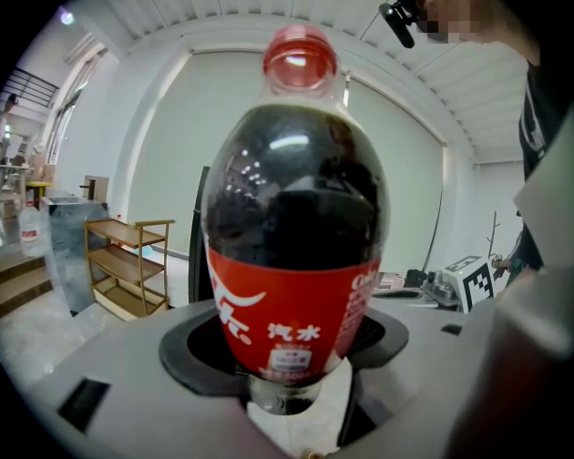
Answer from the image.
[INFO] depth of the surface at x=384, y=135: 1.105 meters.
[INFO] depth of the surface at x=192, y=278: 0.323 meters.
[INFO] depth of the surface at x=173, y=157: 0.911 meters.
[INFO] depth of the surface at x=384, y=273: 1.367 meters.
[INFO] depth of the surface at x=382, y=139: 1.106 meters.
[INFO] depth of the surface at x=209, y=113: 0.903 meters.
